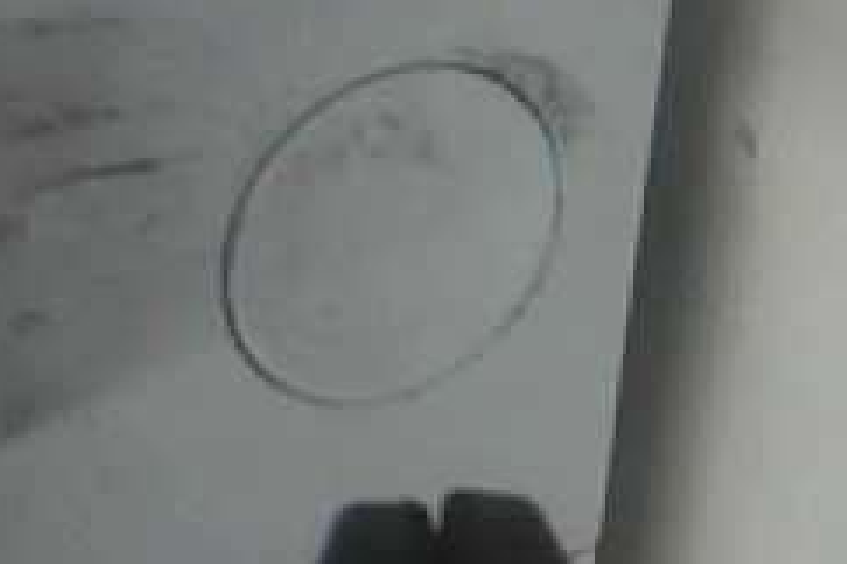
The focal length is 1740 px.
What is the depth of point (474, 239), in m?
0.167
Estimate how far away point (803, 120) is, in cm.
18.0
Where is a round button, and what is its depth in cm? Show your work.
Position in the image: (397, 232)
Opposite edges: (240, 343), (545, 125)
Apparent size = √((545 - 240)² + (343 - 125)²) = 375 px
Physical size ≈ 3.5 cm
Depth = focal length × physical size / apparent size = 1740 × 3.5 / 375 = 16.2 cm
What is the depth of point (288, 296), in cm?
16.0
